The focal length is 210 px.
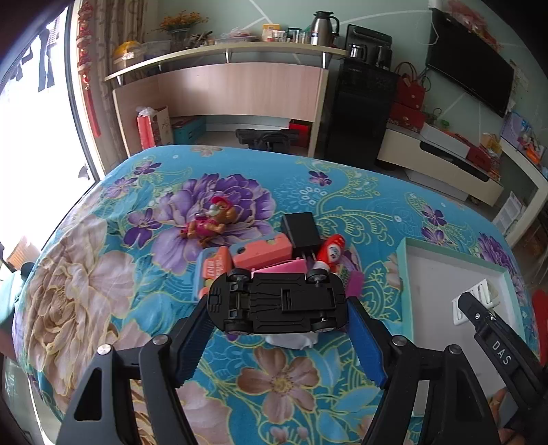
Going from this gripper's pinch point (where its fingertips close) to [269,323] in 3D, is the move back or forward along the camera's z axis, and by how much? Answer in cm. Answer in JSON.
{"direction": "back", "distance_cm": 3.6}

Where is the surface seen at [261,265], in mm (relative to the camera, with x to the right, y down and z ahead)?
(-18, 26, 233)

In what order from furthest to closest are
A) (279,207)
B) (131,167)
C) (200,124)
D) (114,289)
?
1. (200,124)
2. (131,167)
3. (279,207)
4. (114,289)

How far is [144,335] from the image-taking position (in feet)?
0.567

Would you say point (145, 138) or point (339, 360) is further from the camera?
point (145, 138)

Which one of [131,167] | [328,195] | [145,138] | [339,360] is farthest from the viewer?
[145,138]

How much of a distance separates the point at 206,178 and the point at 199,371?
0.314 meters

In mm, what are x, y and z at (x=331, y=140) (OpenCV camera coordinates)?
(327, -617, 1156)

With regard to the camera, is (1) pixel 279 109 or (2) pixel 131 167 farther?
(1) pixel 279 109

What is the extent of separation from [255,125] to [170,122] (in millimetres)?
662

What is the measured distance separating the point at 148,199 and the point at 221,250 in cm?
19.4

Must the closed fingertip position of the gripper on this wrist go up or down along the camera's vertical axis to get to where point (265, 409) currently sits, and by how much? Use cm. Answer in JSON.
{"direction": "down", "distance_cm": 11.5}

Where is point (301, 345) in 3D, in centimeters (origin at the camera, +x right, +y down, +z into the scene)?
(2.2, 9.8, 18.1)

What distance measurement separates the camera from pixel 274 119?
1.401 metres

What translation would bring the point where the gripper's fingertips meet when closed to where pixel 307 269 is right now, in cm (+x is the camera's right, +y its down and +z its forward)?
(3.4, -0.2, 11.2)

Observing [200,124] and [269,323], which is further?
[200,124]

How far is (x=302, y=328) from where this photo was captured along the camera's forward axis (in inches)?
3.76

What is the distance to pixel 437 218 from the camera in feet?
1.093

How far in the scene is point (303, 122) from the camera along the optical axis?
1.305 m

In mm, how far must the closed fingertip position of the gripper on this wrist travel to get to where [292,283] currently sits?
28

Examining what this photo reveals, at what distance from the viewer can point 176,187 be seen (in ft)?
1.096

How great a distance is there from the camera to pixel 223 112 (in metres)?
1.263

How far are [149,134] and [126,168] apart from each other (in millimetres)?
943

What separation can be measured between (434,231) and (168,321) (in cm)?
43.5

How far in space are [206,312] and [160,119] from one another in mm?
1426

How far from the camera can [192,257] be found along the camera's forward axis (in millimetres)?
248

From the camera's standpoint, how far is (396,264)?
10.35 inches
